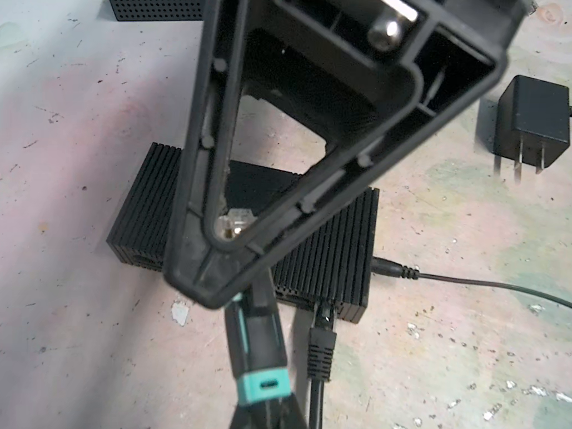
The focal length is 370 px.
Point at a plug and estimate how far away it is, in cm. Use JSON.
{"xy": [532, 106], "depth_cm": 24.3}
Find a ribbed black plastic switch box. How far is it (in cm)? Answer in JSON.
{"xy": [325, 270], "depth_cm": 18.9}
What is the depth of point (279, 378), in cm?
8.0
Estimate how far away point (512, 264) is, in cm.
21.7
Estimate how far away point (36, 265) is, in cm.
22.5
